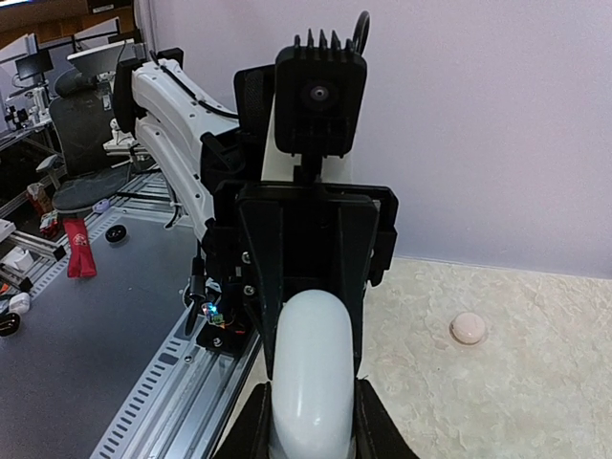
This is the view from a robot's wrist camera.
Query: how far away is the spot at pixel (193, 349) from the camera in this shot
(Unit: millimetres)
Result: 406 millimeters
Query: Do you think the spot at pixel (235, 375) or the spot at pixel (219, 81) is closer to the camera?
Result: the spot at pixel (235, 375)
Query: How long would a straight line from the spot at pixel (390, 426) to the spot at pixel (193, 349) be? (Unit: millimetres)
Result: 400 millimeters
